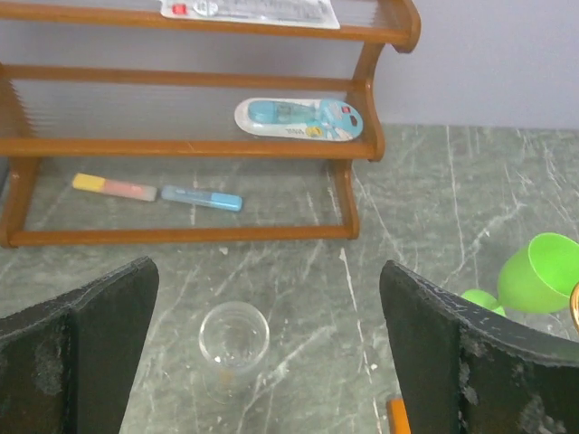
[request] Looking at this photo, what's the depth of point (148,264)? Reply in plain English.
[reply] The range from the camera to point (148,264) is 5.5 inches.
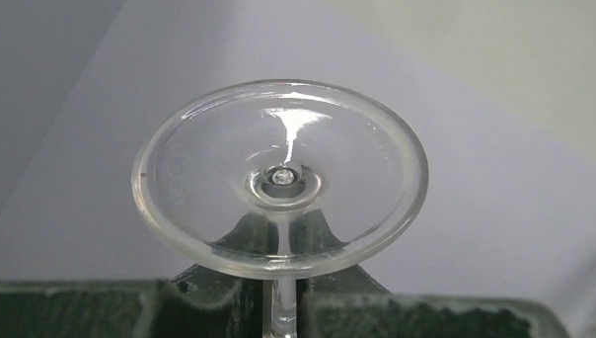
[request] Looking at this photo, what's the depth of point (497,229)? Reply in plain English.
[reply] The range from the camera to point (497,229) is 27.9 inches.
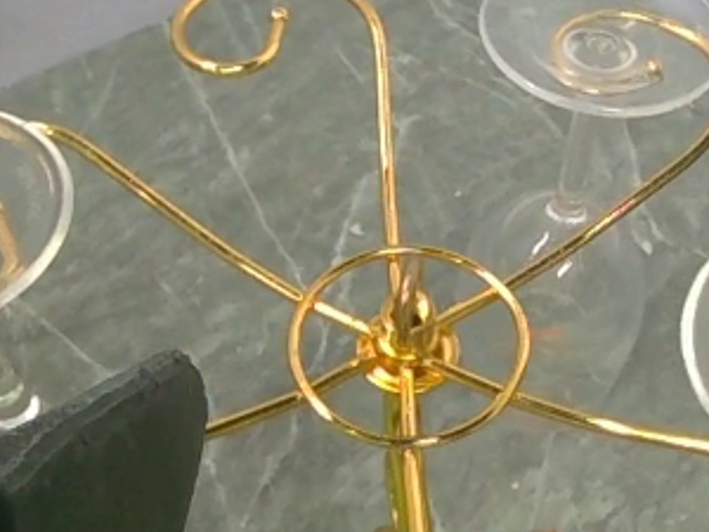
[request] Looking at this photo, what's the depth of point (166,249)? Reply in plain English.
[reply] The range from the camera to point (166,249) is 26.3 inches.
